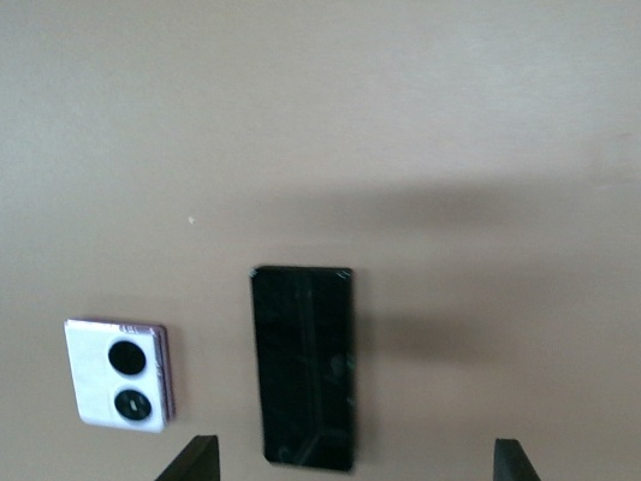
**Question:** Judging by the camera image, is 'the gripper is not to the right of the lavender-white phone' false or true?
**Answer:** false

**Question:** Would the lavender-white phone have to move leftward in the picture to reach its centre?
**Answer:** no

